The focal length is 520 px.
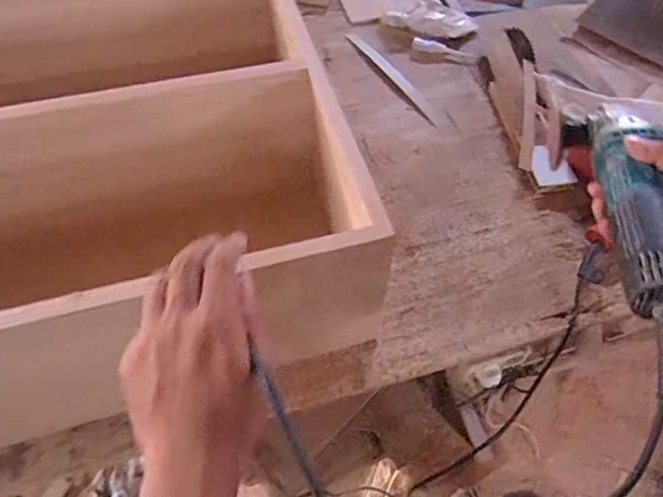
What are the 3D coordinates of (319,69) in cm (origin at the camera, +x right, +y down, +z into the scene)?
(-1.4, -21.2, 61.7)

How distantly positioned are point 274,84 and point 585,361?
3.387 feet

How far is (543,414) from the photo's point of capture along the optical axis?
133.3 cm

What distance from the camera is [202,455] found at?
0.994ft

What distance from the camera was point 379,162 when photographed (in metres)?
0.858

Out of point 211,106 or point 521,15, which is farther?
point 521,15

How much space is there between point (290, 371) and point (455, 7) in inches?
34.16

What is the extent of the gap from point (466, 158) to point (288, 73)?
1.232ft

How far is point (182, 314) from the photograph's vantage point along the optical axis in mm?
326

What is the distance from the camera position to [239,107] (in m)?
0.673

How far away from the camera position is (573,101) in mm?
899

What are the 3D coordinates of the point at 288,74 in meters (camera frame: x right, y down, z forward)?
(-0.052, -0.210, 0.633)

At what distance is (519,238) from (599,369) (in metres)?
0.669

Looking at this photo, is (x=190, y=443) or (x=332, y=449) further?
(x=332, y=449)

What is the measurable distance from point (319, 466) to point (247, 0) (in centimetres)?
79.5

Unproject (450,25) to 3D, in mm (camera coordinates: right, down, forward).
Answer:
(247, -463, 1060)

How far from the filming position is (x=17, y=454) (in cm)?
62.3

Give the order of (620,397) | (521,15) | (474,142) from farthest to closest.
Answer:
(620,397) → (521,15) → (474,142)

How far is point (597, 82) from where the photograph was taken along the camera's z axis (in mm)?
1005

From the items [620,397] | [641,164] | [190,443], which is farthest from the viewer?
[620,397]

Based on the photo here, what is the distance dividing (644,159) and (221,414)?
0.429 metres

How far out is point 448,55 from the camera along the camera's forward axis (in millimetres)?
1026

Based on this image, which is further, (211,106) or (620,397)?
(620,397)
